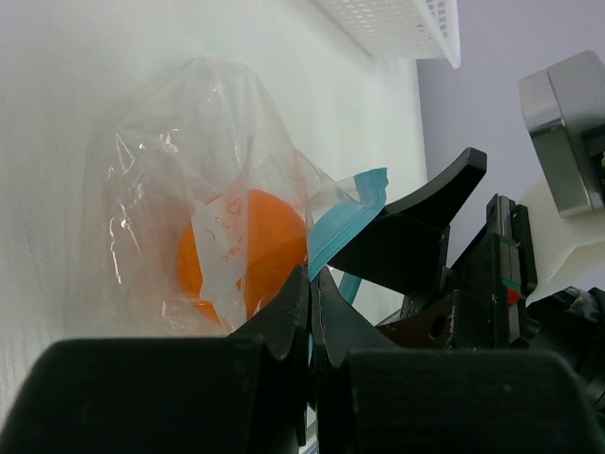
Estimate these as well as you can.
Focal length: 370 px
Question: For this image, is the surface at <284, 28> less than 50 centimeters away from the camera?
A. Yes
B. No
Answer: A

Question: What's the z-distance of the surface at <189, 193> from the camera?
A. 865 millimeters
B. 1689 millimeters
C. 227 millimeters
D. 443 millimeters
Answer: C

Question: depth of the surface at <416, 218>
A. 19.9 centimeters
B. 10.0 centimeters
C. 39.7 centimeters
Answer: A

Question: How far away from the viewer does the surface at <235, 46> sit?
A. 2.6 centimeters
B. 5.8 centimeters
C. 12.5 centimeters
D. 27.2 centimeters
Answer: D

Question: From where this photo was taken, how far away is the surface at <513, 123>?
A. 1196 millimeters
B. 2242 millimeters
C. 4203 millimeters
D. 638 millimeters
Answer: D

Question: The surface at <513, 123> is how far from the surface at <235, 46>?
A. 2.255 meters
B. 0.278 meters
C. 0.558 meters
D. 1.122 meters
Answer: C

